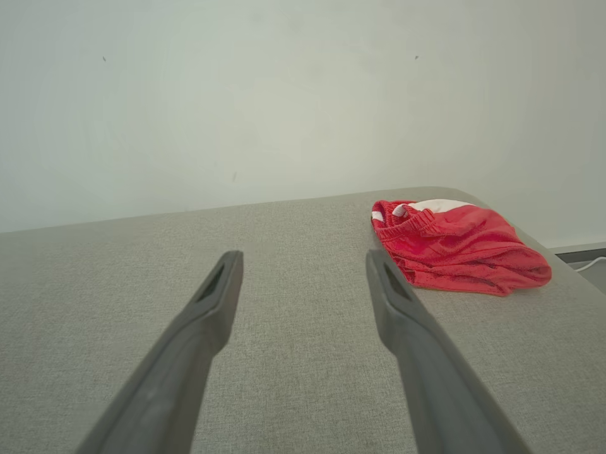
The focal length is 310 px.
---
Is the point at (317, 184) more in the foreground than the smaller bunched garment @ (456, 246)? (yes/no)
No.
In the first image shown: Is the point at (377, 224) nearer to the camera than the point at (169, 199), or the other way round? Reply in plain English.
The point at (377, 224) is the nearer one.
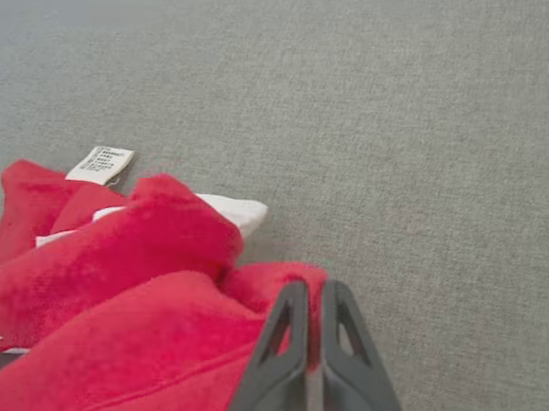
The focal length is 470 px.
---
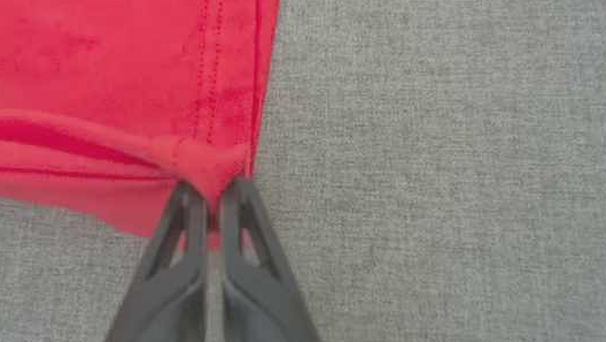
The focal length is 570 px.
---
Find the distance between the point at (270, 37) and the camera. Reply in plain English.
The depth is 17.4cm.
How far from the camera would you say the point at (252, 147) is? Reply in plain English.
Estimated at 16.4cm.
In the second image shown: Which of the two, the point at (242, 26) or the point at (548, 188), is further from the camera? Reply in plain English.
The point at (242, 26), it's more distant.
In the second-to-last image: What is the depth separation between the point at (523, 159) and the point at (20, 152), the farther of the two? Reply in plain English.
Roughly 11.2cm farther from the camera.
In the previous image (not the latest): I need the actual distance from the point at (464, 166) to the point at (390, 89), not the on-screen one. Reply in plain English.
Roughly 6.1cm in a straight line.
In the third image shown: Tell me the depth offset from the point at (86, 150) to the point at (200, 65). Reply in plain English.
About 2.6cm further away.
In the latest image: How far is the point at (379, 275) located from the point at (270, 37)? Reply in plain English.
Looks like 7.7cm.
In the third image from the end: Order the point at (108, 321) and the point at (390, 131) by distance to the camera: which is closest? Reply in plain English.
The point at (108, 321), it seems.
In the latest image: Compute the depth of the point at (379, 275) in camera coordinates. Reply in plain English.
About 15.6cm from the camera.
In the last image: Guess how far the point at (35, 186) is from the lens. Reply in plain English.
Its depth is about 14.7cm.
